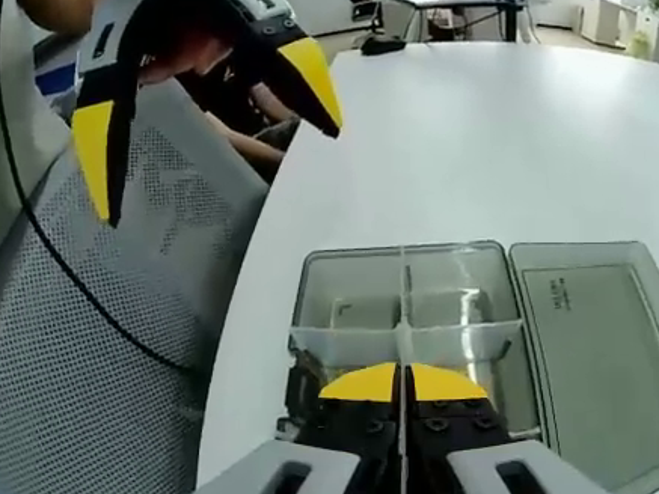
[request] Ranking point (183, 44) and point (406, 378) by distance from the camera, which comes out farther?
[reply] point (183, 44)
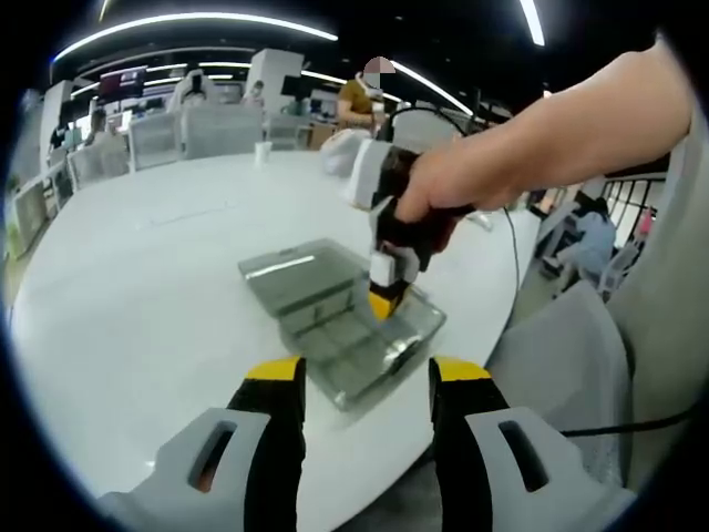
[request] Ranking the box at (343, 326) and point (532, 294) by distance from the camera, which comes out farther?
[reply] point (532, 294)
